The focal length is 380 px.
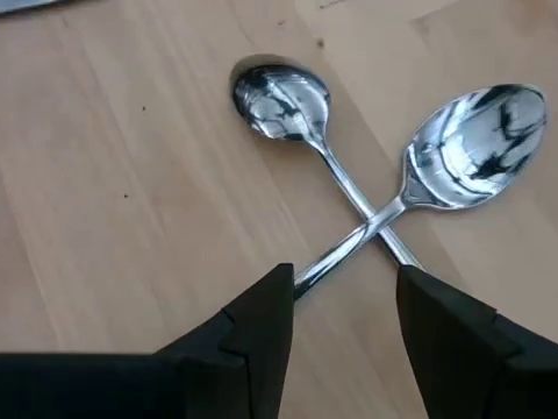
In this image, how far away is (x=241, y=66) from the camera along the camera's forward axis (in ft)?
0.535

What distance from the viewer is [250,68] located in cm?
16.0

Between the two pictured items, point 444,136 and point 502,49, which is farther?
point 502,49

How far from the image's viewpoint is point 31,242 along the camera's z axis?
147 mm

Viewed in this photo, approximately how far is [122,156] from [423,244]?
125mm

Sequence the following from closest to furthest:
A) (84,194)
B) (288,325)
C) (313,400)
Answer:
(288,325) < (313,400) < (84,194)

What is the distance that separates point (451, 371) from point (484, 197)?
9.3cm

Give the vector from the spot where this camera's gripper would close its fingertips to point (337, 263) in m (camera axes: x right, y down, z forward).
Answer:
(0.002, 0.001, 0.032)

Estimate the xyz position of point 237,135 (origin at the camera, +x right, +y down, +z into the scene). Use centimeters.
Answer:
(-1.7, -3.1, 15.9)

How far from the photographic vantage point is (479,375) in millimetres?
61

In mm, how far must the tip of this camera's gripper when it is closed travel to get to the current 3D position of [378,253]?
40

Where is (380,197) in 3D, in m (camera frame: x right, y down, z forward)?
(0.042, -0.005, 0.150)

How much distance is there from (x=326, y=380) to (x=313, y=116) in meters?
0.099

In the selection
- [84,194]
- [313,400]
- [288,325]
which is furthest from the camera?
[84,194]

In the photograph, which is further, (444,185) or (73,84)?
(73,84)

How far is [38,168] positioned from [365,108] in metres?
0.135

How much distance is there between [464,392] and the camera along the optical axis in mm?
66

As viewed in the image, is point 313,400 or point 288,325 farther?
point 313,400

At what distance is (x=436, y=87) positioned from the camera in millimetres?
165

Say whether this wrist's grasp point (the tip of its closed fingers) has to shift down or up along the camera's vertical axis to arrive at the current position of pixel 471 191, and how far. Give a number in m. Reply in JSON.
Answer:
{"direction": "up", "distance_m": 0.026}

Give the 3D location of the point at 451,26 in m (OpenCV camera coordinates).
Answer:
(0.084, -0.089, 0.175)

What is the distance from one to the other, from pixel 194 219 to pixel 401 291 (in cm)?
8.4

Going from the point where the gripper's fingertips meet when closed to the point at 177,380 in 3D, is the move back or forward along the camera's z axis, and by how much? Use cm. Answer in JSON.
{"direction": "back", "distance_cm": 7.3}

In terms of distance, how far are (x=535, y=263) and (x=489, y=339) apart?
10.5 cm

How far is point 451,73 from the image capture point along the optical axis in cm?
16.7

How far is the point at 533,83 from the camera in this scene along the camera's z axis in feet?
0.541

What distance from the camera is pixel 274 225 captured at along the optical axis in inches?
5.80
